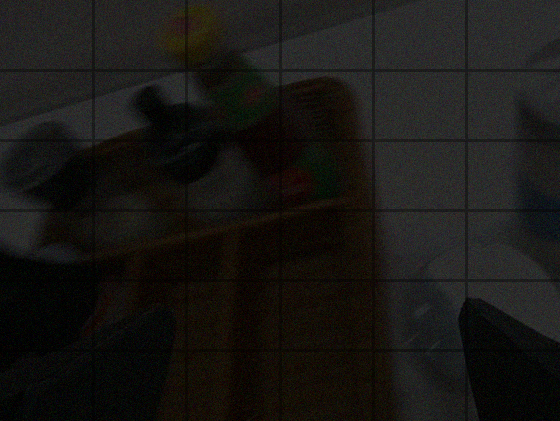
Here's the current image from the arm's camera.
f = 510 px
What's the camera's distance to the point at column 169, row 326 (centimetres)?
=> 14.8
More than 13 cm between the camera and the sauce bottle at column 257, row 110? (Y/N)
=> Y
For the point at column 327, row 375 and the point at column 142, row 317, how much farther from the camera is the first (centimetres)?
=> 20.7
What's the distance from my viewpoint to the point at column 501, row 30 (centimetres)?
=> 45.1
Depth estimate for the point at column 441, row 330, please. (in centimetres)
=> 18.3
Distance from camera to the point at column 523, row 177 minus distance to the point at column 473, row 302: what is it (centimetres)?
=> 13.0
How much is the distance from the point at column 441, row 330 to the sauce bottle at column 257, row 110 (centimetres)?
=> 17.6
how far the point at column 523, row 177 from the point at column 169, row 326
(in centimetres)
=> 20.5
